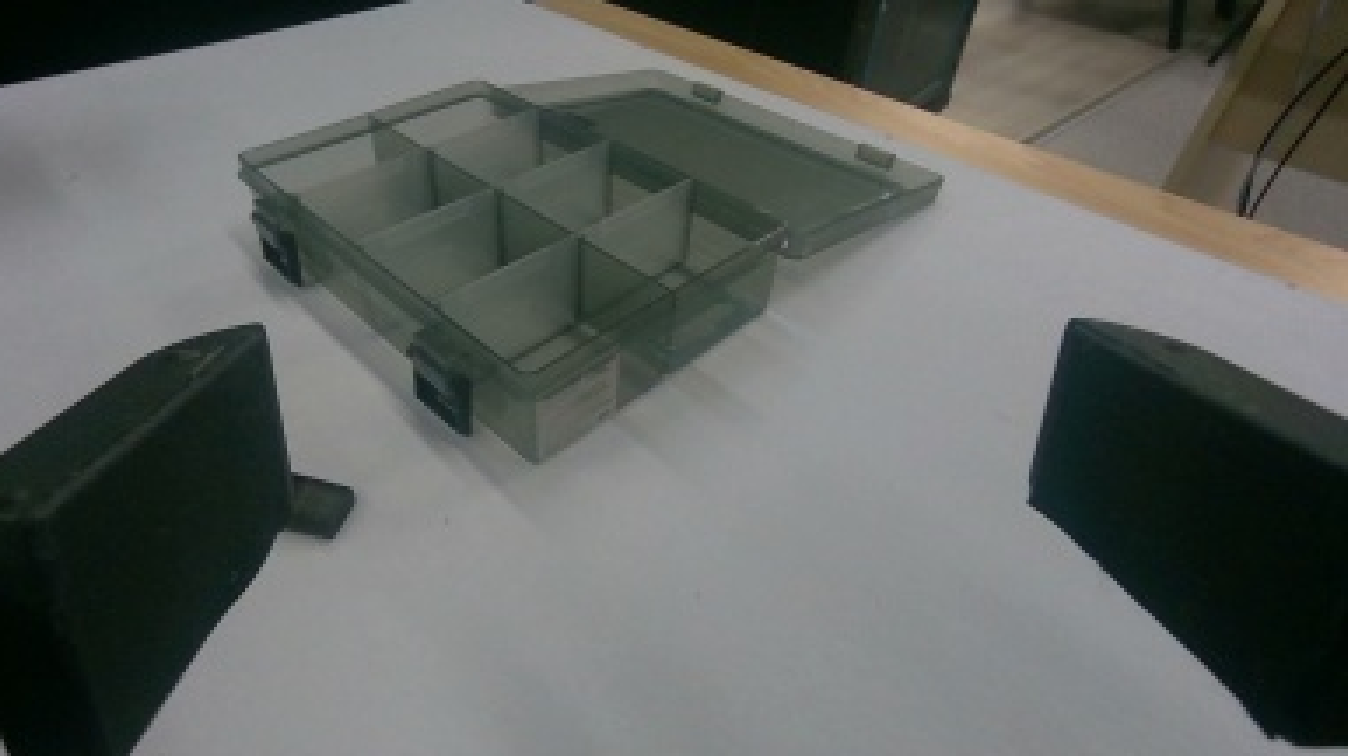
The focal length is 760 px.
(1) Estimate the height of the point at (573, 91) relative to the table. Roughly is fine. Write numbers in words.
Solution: two centimetres
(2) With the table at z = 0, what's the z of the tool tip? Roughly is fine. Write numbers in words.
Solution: eleven centimetres
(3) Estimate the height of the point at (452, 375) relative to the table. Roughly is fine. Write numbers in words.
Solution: three centimetres
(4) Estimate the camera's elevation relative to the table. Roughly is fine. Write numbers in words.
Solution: nineteen centimetres
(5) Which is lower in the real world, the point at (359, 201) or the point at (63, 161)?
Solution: the point at (63, 161)
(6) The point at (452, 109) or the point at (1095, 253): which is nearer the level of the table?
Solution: the point at (1095, 253)
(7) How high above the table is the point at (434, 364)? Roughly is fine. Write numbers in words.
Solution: three centimetres
